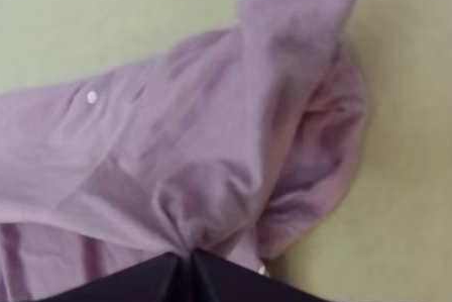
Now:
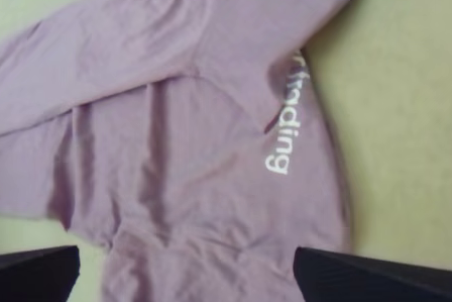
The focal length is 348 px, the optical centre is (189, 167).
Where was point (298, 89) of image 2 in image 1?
out of view
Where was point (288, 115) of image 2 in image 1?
out of view
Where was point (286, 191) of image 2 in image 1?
out of view
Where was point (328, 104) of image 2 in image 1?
out of view
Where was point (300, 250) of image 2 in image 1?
on the gripper
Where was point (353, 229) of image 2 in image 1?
out of view
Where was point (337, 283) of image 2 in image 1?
on the gripper
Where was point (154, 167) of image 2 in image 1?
out of view
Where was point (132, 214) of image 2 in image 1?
out of view
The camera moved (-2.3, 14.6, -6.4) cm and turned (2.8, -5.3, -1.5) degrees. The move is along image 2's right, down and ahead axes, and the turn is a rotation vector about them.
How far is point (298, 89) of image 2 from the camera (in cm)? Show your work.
Match in image 1: out of view, so can't triangulate
Depth: about 23.3 cm
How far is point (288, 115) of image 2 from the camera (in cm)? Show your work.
Match in image 1: out of view, so can't triangulate
Depth: about 23.7 cm
